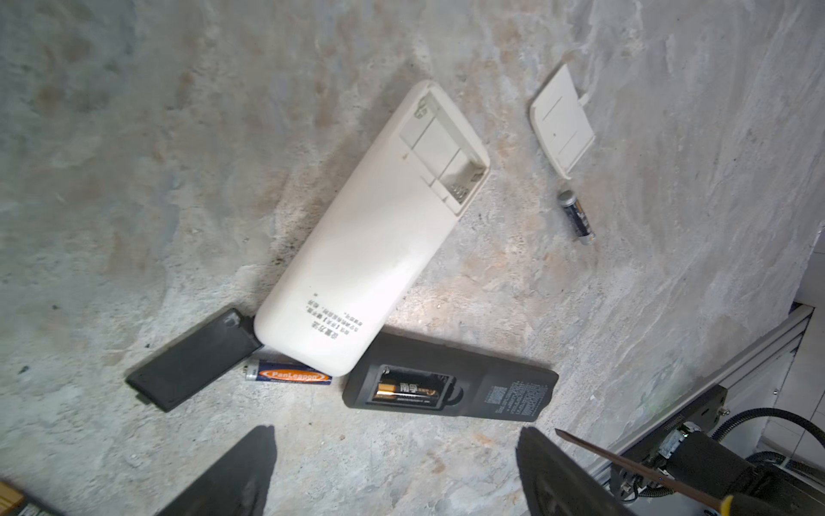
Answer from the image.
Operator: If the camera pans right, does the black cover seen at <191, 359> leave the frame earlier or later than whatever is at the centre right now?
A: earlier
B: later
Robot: A
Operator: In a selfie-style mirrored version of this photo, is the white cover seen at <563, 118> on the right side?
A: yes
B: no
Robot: B
